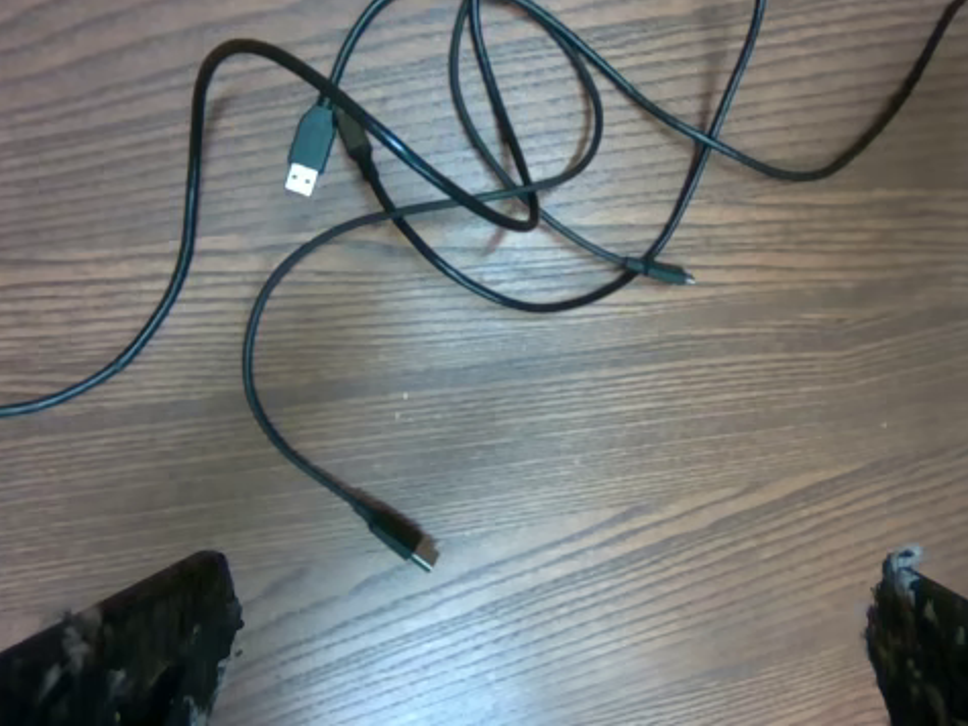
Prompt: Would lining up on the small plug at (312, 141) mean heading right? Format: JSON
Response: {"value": false}

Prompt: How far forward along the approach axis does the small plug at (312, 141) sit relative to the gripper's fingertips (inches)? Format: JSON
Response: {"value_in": 9.8}

